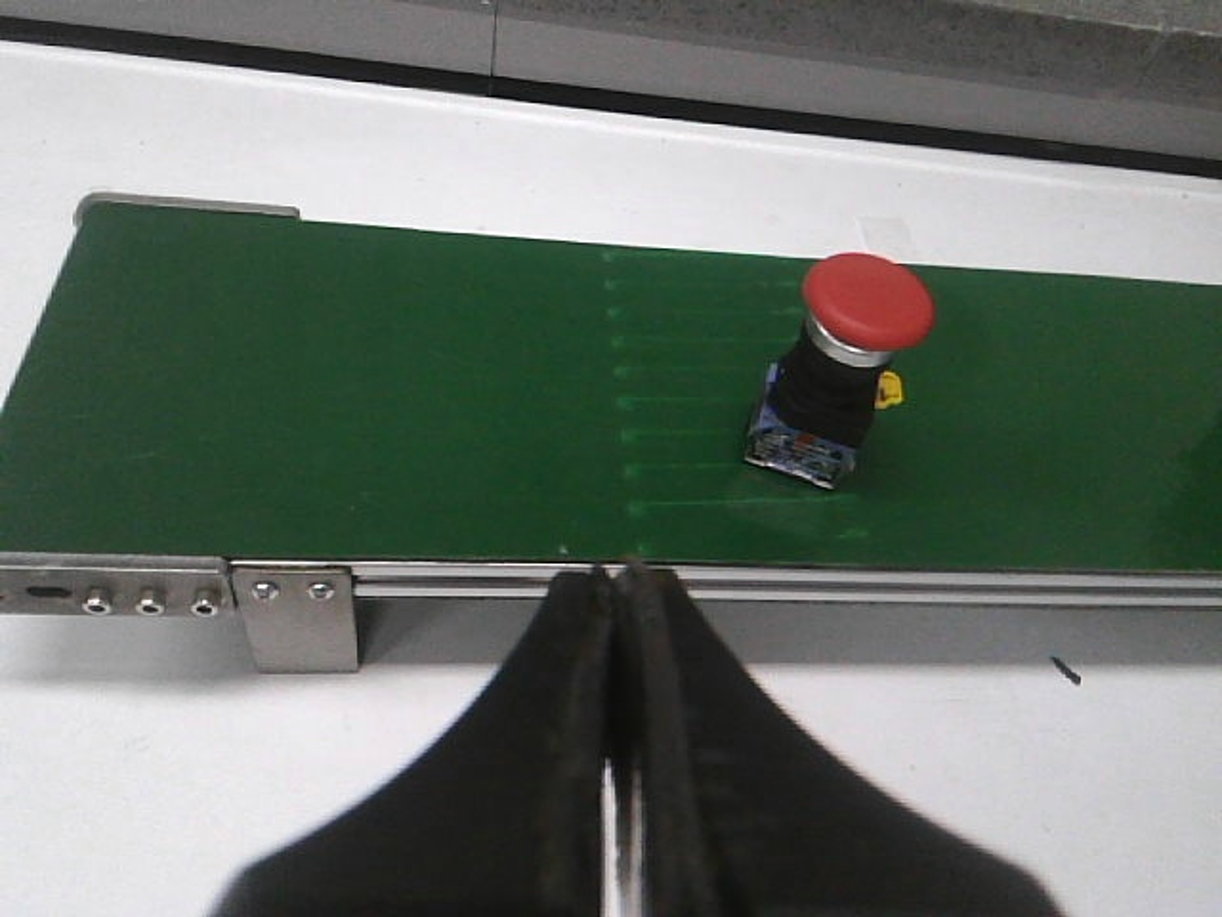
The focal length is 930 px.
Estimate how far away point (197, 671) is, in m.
0.32
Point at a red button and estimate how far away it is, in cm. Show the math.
Location: (871, 304)
Edge pixels: (805, 286), (932, 318)
Apparent size = √((932 - 805)² + (318 - 286)²) = 131 px
True size ≈ 3.9 cm
Distance = focal length · true size / apparent size = 930 · 3.9 / 131 = 27.7 cm
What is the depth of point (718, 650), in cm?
9.4
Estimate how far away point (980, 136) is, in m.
0.59
